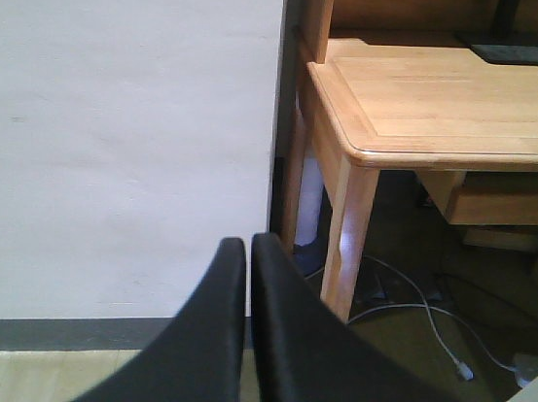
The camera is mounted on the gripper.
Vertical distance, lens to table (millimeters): 294
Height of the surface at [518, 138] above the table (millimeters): 0
